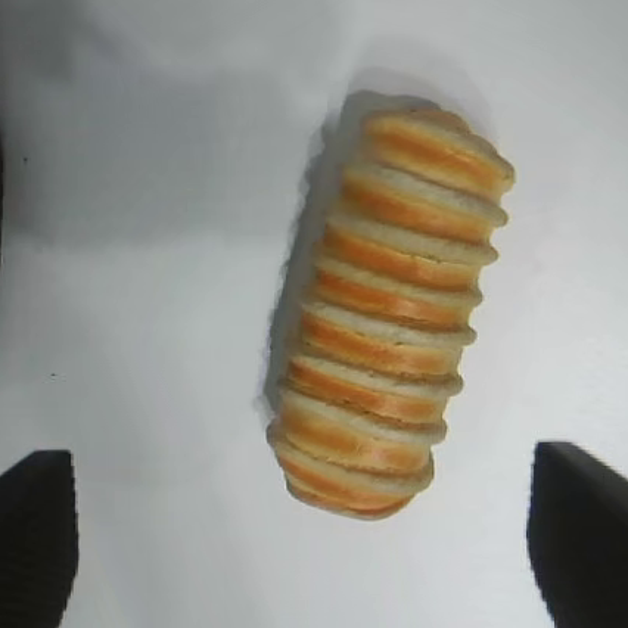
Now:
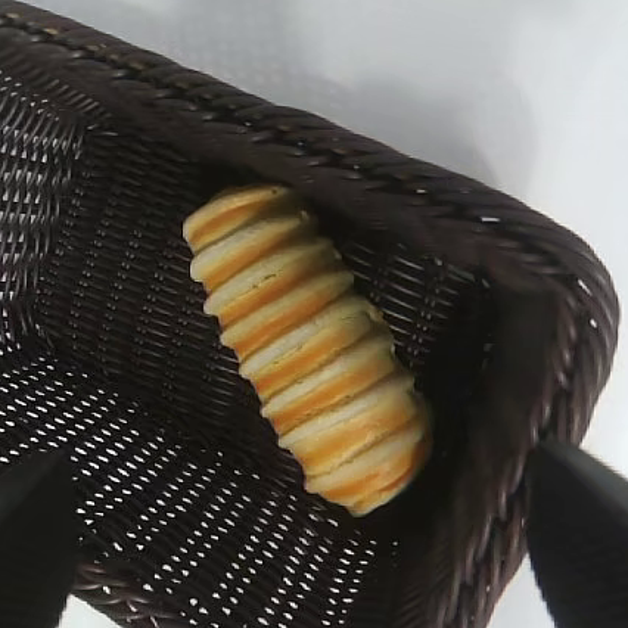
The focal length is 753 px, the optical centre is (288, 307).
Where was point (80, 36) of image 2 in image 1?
out of view
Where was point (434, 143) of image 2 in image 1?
out of view
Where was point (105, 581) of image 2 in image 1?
out of view
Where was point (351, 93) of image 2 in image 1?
out of view
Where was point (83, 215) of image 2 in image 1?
out of view
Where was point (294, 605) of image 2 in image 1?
out of view
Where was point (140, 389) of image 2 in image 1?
out of view
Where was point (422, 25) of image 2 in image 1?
out of view
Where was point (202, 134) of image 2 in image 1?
out of view
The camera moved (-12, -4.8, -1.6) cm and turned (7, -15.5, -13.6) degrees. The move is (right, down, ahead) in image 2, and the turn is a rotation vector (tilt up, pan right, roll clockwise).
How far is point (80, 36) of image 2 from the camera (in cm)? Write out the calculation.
Same point in image 1: out of view, so can't triangulate
Estimated depth: about 27.2 cm
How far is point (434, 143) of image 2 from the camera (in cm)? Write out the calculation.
Same point in image 1: out of view, so can't triangulate
Estimated depth: about 34.3 cm
